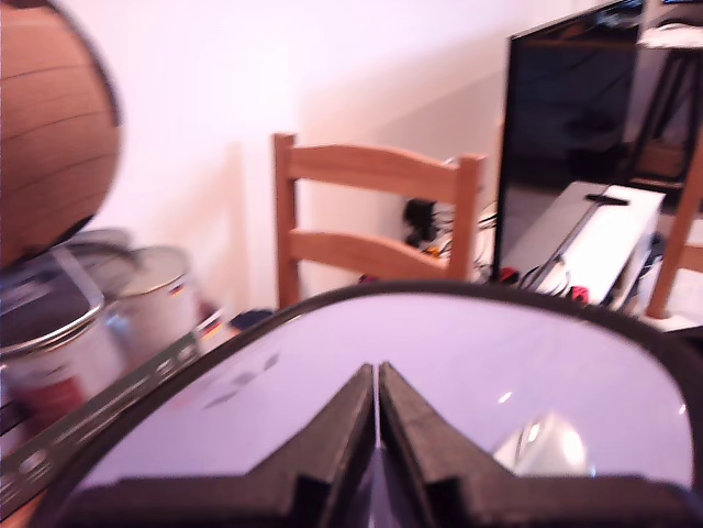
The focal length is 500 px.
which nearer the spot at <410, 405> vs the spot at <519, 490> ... spot at <519, 490>
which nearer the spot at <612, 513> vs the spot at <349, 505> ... spot at <612, 513>
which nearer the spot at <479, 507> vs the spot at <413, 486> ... spot at <479, 507>
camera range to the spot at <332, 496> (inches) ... 3
